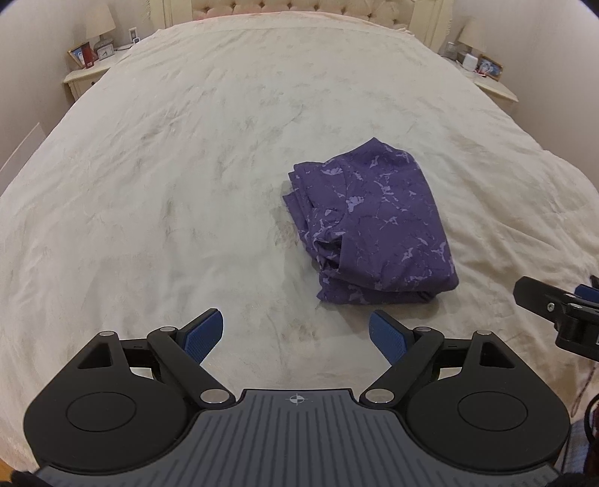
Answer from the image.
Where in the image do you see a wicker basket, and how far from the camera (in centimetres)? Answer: No wicker basket in view
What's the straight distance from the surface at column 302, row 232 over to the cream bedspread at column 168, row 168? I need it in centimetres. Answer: 27.1
